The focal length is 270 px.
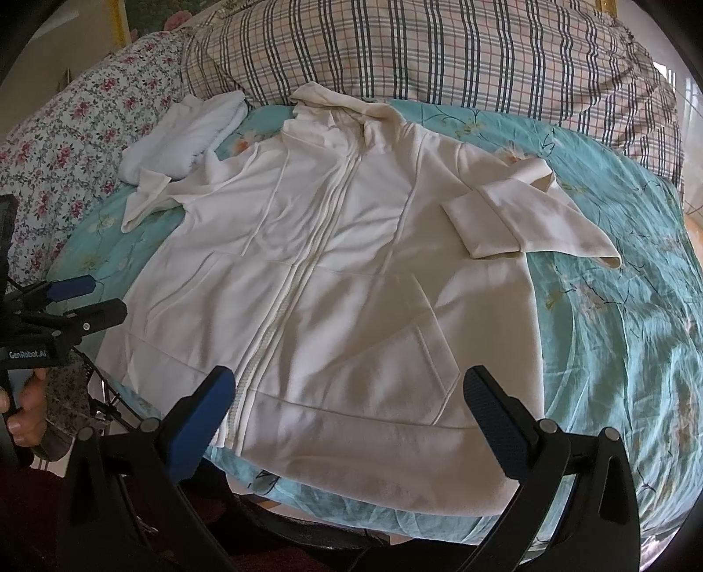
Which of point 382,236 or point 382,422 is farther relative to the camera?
point 382,236

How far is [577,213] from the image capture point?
255mm

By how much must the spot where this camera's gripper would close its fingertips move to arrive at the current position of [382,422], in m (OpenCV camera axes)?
(0.021, 0.049, 0.035)

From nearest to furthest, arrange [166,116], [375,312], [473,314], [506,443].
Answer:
[506,443]
[473,314]
[375,312]
[166,116]

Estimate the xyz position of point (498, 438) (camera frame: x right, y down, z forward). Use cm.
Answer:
(5.0, 4.9, 7.2)

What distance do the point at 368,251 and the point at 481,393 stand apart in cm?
23.1

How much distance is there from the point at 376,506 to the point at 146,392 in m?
0.24

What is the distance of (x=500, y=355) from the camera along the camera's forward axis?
172mm

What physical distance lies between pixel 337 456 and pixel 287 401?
58 mm

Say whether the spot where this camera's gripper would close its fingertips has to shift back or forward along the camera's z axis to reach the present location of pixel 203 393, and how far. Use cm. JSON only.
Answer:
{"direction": "back", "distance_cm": 5.0}

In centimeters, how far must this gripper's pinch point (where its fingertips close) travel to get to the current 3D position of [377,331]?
9.2

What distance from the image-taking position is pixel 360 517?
0.14m

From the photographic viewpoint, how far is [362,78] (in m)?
0.49

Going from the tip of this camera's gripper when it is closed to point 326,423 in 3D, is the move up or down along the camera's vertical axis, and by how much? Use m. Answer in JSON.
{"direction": "down", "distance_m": 0.055}

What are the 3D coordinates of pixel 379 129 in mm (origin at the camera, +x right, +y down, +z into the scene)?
(58, -311, 453)

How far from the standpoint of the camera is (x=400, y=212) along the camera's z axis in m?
0.33

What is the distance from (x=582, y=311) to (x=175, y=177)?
0.79m

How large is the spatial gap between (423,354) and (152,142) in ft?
2.81

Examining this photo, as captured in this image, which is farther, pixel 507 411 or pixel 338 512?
pixel 338 512

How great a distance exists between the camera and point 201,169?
48.0 cm

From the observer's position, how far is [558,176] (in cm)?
35.7

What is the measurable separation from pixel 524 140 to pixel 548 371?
0.48 m

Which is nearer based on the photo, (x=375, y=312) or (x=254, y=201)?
(x=375, y=312)

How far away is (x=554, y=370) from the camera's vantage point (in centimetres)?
17.9

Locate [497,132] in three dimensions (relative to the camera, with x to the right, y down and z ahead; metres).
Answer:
(0.303, -0.326, 0.426)

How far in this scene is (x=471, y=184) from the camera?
1.151ft

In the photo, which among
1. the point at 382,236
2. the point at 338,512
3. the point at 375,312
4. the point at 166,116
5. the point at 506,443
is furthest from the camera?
the point at 166,116
